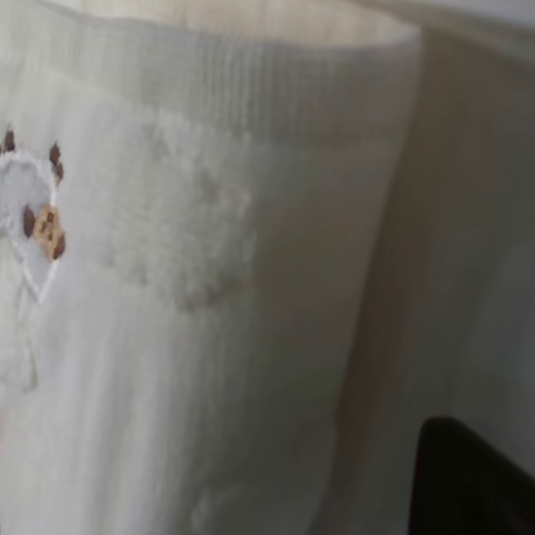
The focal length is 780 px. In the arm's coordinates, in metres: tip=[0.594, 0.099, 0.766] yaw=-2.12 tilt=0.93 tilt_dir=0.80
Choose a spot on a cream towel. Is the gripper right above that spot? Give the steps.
Cream towel: pixel (187, 321)
Spot straight below the gripper: (193, 439)
Offset right in the picture ≈ 0.000 m
Offset up in the picture ≈ 0.019 m
Picture right, in the arm's axes = (cos(yaw), sin(yaw)) = (cos(-2.12), sin(-2.12)) = (-0.522, -0.853)
Picture up, in the arm's axes = (-sin(yaw), cos(yaw)) = (0.853, -0.522)
Move = offset right × picture right + offset up × picture up = 0.000 × (-0.522, -0.853) + 0.019 × (0.853, -0.522) = (0.016, -0.010) m
Target = tip + move = (0.594, 0.099) + (0.016, -0.010) = (0.610, 0.089) m
Length of the move = √(0.016² + (-0.010)²) = 0.019 m
Lined up (within 0.02 m)? 0.019 < 0.02, so yes
